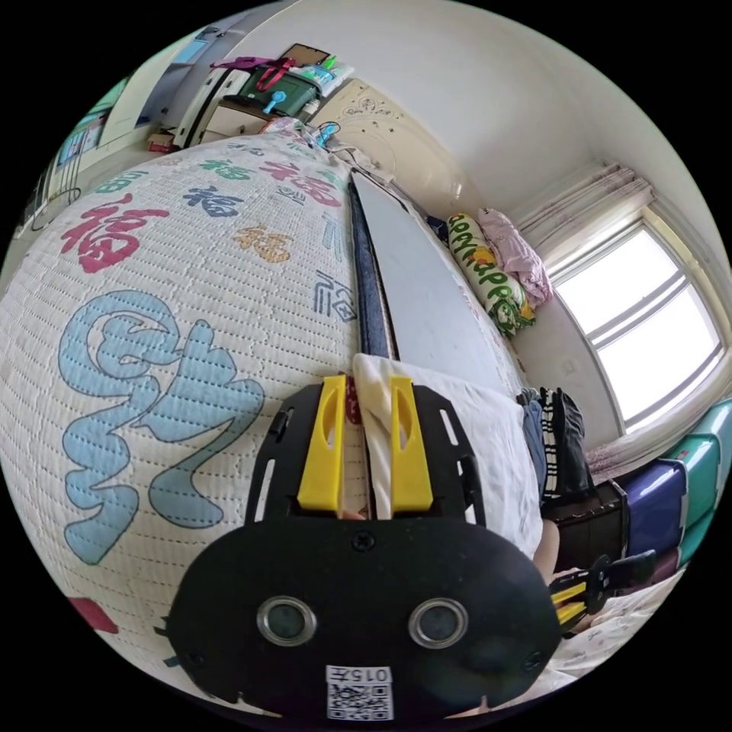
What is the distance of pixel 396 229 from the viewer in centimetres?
65.4

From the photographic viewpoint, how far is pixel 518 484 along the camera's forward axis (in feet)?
1.019

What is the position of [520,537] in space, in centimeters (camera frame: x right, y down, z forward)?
(27.0, 29.2, 25.2)

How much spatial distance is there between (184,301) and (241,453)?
0.142 metres

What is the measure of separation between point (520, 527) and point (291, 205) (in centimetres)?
72.9

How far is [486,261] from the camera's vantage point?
4.574 feet

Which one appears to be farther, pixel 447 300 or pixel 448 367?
pixel 447 300

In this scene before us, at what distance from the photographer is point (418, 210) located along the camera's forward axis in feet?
5.786

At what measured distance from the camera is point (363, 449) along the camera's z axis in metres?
0.203

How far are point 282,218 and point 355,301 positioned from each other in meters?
0.194

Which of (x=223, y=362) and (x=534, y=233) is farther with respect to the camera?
(x=534, y=233)

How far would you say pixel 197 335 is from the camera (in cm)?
14.3

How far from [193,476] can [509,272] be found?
187.6 centimetres

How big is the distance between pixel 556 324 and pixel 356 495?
216.4cm

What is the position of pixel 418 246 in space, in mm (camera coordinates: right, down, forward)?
(192, -478, 717)

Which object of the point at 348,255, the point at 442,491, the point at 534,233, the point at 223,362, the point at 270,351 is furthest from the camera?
the point at 534,233

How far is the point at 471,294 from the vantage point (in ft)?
4.132

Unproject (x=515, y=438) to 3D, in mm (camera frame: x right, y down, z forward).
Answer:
(309, 137, 374)

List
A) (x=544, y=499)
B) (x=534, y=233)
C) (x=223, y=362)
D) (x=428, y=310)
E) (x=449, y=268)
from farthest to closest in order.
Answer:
(x=534, y=233), (x=449, y=268), (x=544, y=499), (x=428, y=310), (x=223, y=362)

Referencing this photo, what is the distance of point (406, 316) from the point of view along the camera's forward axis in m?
0.355

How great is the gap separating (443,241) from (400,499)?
7.439 feet

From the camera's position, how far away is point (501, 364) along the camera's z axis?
34.56 inches

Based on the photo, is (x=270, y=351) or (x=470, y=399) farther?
(x=470, y=399)
